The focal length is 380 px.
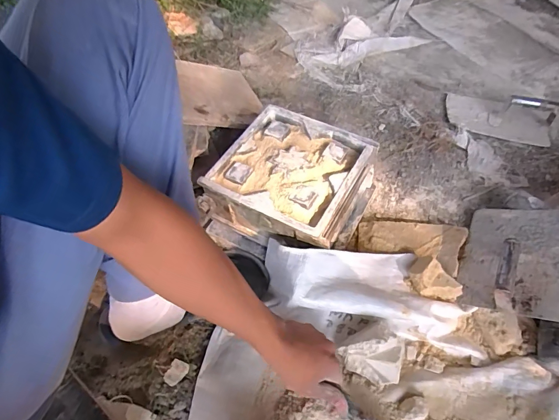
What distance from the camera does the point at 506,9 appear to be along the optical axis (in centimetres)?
123.8

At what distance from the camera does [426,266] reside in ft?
1.984

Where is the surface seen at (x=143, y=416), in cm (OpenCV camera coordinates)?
(-17.5, 26.7, 49.7)

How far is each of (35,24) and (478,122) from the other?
2.852ft

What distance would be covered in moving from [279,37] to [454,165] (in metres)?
0.640

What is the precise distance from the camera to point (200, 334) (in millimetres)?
628

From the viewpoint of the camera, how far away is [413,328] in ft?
1.939

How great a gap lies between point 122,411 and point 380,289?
15.63 inches

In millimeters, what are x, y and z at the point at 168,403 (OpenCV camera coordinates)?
(-158, 278, 550)

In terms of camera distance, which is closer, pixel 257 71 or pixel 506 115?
pixel 506 115

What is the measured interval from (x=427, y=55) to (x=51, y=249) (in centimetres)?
104.4

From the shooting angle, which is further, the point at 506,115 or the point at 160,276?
the point at 506,115

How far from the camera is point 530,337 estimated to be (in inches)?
23.31

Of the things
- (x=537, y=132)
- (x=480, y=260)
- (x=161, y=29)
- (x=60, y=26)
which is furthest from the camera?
(x=537, y=132)

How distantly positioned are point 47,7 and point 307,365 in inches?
19.20

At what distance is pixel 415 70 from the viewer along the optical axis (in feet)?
3.320

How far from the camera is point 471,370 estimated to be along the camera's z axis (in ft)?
1.852

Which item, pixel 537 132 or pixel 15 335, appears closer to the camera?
pixel 15 335

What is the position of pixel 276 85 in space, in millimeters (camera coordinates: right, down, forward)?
(-6, -323, 984)

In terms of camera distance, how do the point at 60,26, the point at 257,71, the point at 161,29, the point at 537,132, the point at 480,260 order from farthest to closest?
the point at 257,71, the point at 537,132, the point at 480,260, the point at 161,29, the point at 60,26

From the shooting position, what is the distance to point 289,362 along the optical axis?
1.623ft

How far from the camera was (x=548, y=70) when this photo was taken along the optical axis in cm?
99.9

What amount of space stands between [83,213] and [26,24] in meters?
0.192
